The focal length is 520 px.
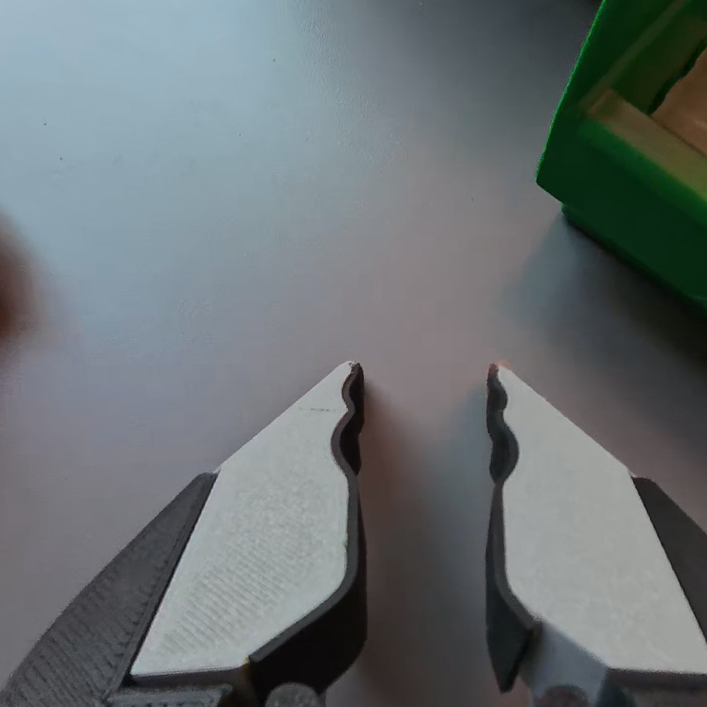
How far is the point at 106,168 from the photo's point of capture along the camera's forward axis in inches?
7.26

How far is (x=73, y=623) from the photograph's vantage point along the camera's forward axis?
0.07 m

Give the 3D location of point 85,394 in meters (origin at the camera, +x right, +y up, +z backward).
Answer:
(-0.072, -0.013, -0.157)

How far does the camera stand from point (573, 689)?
0.173 feet

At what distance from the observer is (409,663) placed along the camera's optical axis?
0.13 m

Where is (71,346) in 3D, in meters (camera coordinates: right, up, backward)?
(-0.077, 0.000, -0.162)

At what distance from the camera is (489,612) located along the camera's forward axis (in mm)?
75

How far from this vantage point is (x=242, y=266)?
0.560 ft

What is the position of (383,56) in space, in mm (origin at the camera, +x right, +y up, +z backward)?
(14, 103, -200)

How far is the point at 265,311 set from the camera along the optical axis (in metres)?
0.17

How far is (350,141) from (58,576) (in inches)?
6.09

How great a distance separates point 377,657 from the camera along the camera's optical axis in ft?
0.42

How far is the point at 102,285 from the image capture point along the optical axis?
0.17m
